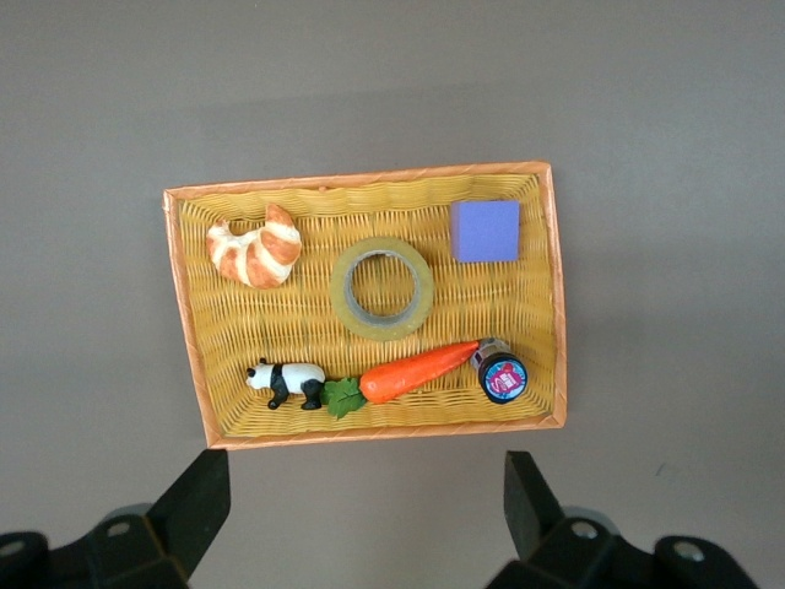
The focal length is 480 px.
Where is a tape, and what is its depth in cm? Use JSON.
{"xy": [377, 328], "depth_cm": 50.9}
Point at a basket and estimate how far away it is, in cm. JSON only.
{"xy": [236, 324], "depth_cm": 55.4}
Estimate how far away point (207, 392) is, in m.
0.516
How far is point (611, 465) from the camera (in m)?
0.593
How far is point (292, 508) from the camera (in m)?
0.601
